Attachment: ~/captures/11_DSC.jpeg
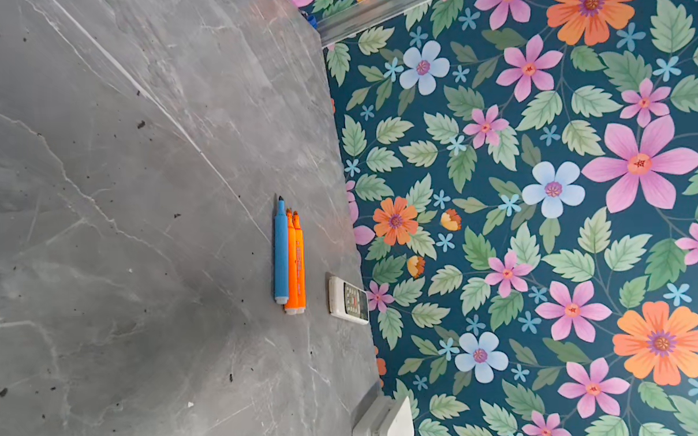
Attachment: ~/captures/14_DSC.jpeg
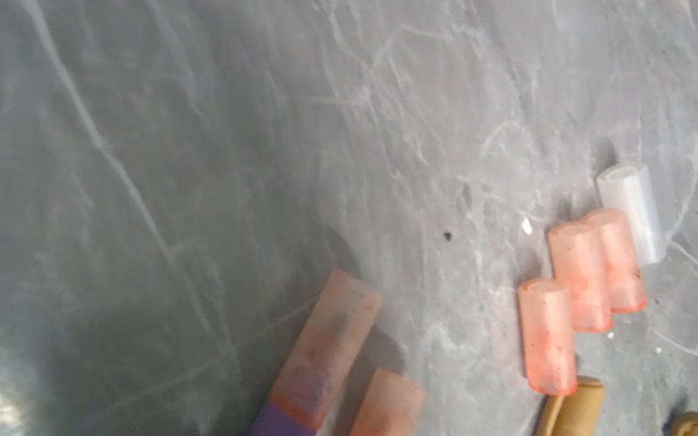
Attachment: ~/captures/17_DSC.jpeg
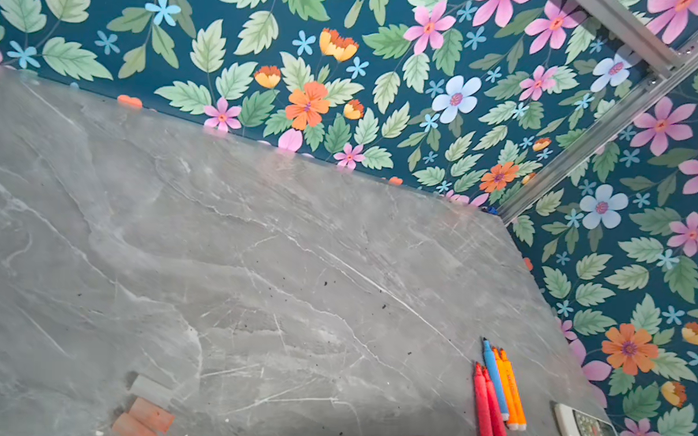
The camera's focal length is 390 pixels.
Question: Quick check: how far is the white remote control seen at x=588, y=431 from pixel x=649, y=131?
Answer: 55 centimeters

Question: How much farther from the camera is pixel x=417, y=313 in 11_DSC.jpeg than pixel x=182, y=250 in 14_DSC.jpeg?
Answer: 66 centimeters

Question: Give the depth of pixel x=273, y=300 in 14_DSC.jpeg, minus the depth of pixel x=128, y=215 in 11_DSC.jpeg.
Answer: -17 centimeters

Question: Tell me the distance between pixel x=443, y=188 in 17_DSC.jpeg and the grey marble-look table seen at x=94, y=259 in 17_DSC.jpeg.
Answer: 70 centimeters

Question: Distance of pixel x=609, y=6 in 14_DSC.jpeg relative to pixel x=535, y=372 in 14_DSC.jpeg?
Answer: 13 centimeters

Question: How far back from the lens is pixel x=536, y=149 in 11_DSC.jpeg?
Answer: 68 centimeters

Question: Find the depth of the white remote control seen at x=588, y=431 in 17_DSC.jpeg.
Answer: 62 centimeters

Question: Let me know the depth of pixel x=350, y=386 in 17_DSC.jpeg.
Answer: 45 centimeters

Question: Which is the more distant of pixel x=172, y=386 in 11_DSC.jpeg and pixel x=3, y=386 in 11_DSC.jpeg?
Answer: Pixel x=172, y=386 in 11_DSC.jpeg

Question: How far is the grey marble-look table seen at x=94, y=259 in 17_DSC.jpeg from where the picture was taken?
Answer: 38 centimeters

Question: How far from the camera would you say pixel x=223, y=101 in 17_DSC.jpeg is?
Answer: 60 centimeters

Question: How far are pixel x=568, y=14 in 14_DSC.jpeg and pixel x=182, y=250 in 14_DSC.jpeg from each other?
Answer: 15 centimeters

